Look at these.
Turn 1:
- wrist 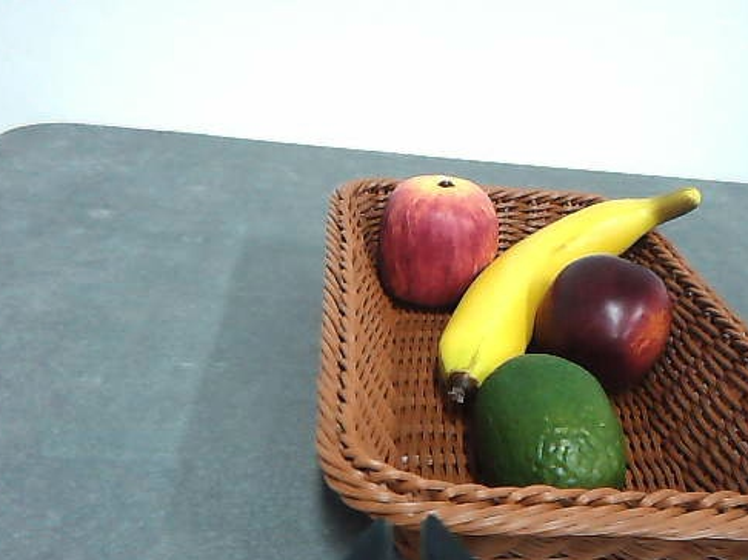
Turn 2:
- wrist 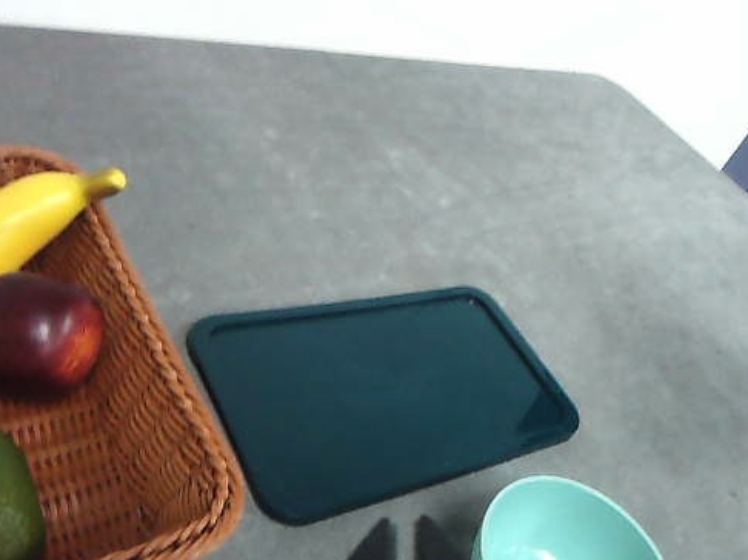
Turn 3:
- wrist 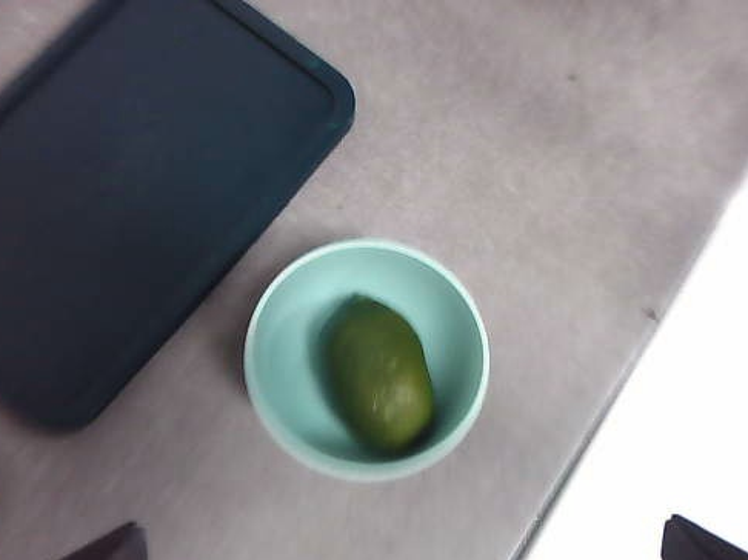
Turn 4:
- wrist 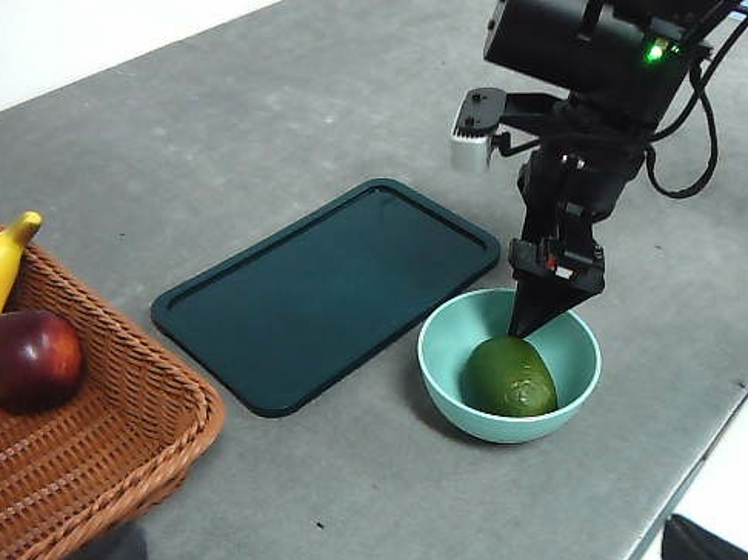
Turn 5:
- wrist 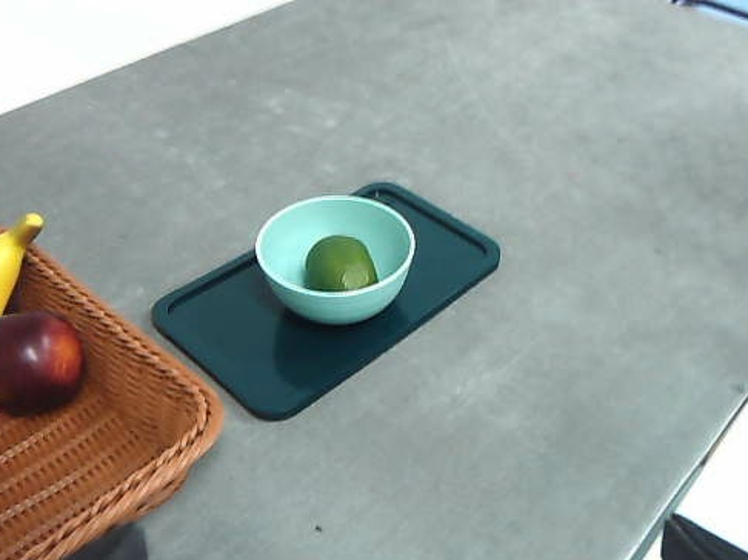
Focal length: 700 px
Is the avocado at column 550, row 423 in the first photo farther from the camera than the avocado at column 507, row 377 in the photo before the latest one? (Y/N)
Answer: N.
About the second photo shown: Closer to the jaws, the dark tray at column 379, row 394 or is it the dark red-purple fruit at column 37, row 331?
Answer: The dark red-purple fruit.
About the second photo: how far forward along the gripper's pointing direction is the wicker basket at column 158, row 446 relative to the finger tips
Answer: Around 21.8cm.
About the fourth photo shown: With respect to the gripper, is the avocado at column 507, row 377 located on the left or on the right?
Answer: Right.
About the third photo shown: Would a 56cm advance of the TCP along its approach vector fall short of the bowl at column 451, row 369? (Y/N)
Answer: N.
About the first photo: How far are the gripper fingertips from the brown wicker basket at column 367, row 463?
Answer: Around 9.4cm.
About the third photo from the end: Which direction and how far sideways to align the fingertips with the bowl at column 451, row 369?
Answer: 2.2cm right.
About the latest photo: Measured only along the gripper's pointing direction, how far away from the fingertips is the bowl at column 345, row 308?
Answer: Around 39.5cm.
